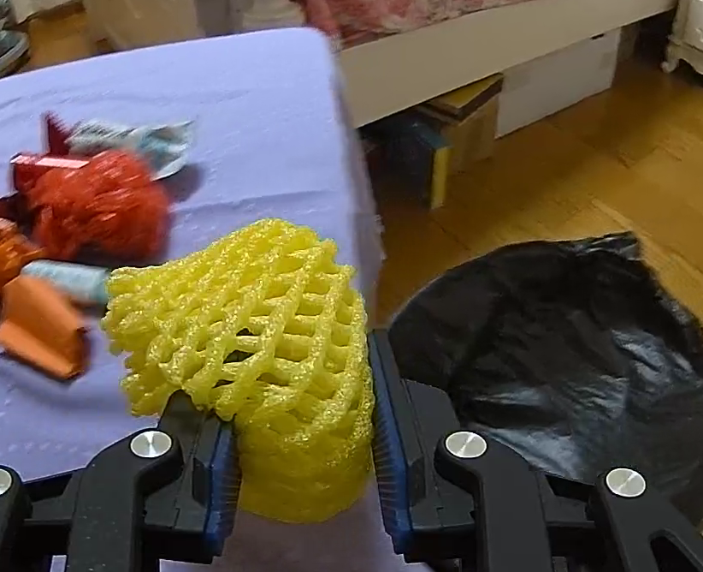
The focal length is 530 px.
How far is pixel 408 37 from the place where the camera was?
867 mm

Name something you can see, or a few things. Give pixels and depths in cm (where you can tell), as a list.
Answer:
- yellow foam net (258, 338)
- black trash bag (566, 348): 40.8 cm

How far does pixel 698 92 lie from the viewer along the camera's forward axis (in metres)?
1.506

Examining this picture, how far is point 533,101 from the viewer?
1283mm

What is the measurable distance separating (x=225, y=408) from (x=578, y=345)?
378 mm

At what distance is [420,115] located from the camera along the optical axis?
1.080 m

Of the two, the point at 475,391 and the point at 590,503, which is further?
the point at 475,391

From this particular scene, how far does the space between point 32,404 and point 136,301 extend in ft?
0.391

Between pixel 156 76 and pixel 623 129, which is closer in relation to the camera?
pixel 156 76

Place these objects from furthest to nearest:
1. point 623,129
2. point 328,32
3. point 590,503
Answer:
point 623,129 > point 328,32 > point 590,503

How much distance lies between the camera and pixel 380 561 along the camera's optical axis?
0.485 ft

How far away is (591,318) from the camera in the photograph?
40.3 cm

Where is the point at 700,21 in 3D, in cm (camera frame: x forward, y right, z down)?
(136.9, 124.6, -85.3)

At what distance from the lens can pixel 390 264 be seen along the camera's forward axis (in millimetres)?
1038

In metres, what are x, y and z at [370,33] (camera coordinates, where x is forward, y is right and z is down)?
(0.811, 0.037, -0.418)

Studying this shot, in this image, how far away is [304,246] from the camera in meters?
0.127

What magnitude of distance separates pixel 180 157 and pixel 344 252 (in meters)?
0.112

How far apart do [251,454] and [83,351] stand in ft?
0.462
